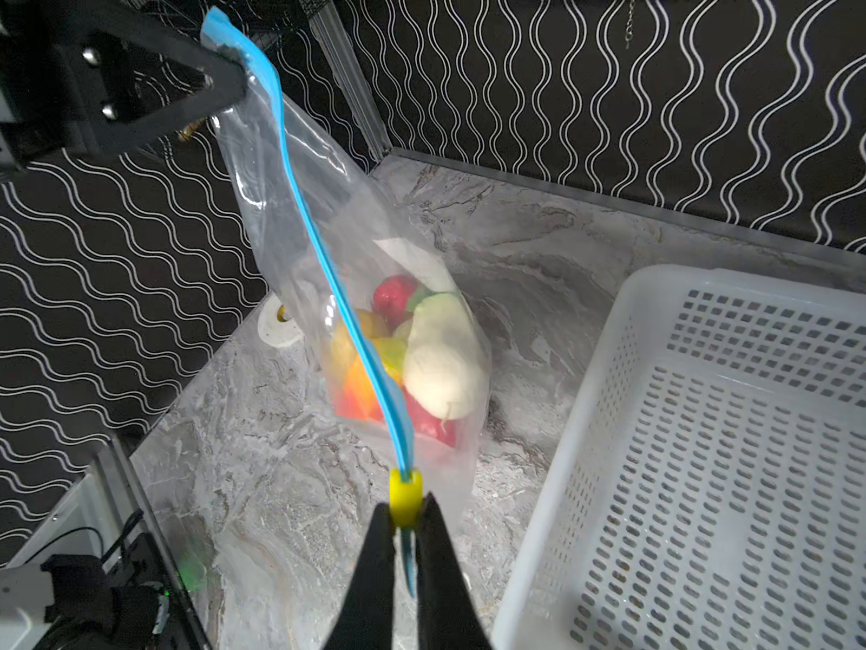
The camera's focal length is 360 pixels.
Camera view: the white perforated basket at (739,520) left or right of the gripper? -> Right.
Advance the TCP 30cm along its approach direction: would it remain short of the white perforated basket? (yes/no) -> No.
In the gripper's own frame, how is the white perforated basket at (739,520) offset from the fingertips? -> 28.4cm to the right, then 19.4cm down, then 13.5cm forward.
